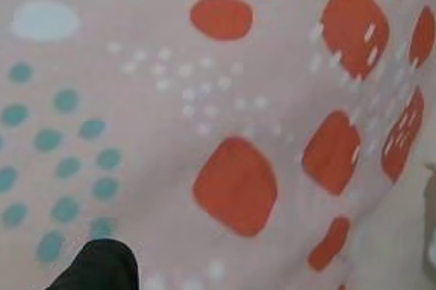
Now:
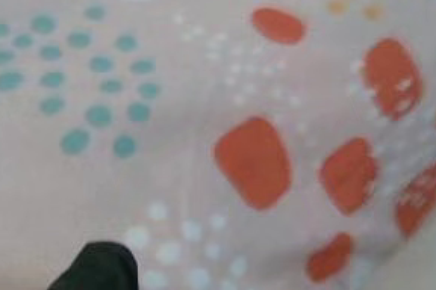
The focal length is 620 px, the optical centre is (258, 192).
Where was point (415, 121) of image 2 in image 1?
[387, 66]
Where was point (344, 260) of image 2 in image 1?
[344, 238]
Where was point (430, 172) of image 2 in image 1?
[410, 108]
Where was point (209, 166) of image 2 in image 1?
[194, 215]
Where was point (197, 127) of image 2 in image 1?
[169, 178]
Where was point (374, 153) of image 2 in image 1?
[353, 119]
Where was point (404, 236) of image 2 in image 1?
[394, 179]
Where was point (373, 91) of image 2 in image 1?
[338, 54]
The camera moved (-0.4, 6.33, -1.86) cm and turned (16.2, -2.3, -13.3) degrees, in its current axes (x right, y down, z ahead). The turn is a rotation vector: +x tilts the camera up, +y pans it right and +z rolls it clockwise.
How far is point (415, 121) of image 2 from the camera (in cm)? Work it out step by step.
In image 1: (387, 66)
Lens distortion: small
With the camera's turn undone = (387, 66) rotated by (-16.2, 2.3, 13.3) degrees = (417, 277)
Parallax in y = 277 - 121 = 156 px
Pixels from centre = 277 - 192 = 85 px
Depth = (focal length * move down - pixels from centre * move ahead) / parallax = (620 * 6.33 - 85 * (-1.86)) / 156 = (3924.6 - (-158.1)) / 156 = 4082.7 / 156 = 26.2 cm
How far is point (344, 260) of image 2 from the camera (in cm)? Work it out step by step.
In image 1: (344, 238)
Lens distortion: small
With the camera's turn undone = (344, 238) rotated by (-16.2, 2.3, 13.3) degrees = (341, 446)
Parallax in y = 446 - 260 = 186 px
Pixels from centre = 446 - 192 = 254 px
Depth = (focal length * move down - pixels from centre * move ahead) / parallax = (620 * 6.33 - 254 * (-1.86)) / 186 = (3924.6 - (-472.44)) / 186 = 4397.04 / 186 = 23.6 cm
